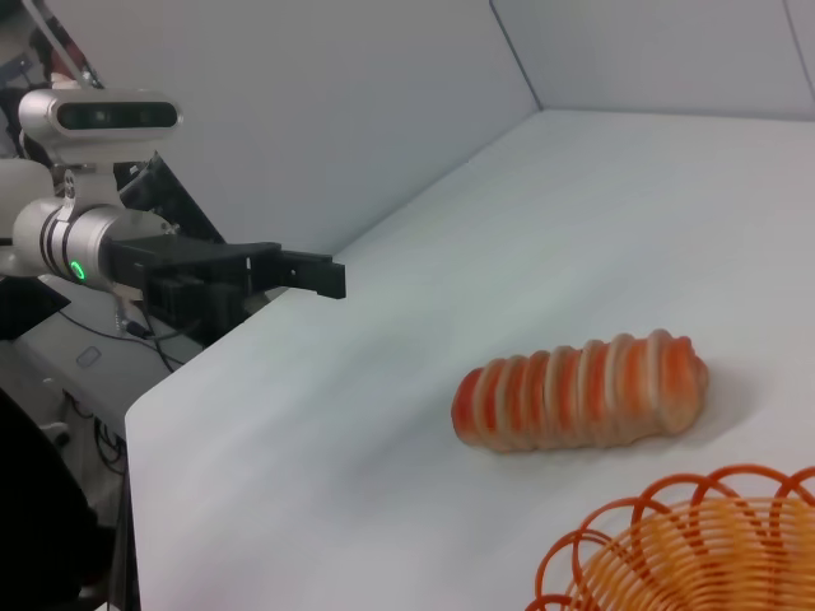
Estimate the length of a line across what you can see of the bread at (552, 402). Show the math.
True size ≈ 14.1 cm
Edge pixels: (452, 423), (708, 372)
Apparent size = sqrt((708 - 452)^2 + (423 - 372)^2) = 261 px
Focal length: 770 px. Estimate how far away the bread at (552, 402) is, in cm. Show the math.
Depth = focal length * true size / apparent size = 770 * 14.1 / 261 = 41.6 cm
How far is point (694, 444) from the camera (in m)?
0.380
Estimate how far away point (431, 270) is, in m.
0.715
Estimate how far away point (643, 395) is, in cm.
37.6
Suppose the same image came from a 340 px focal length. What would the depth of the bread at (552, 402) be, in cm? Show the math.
Depth = focal length * true size / apparent size = 340 * 14.1 / 261 = 18.4 cm
